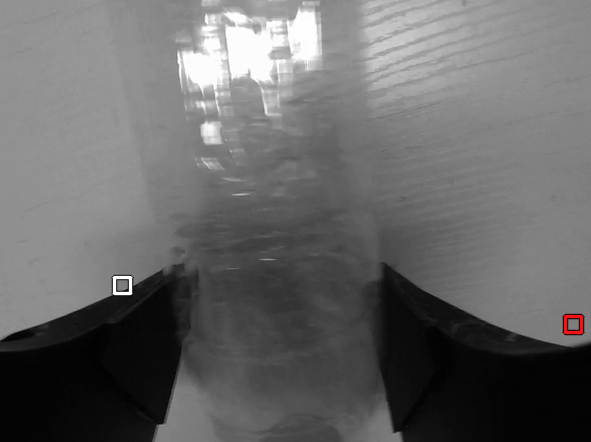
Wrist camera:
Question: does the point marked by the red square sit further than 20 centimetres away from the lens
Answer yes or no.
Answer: no

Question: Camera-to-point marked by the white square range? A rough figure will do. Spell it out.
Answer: sixteen centimetres

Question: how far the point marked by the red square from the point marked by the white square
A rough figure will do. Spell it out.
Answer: nineteen centimetres

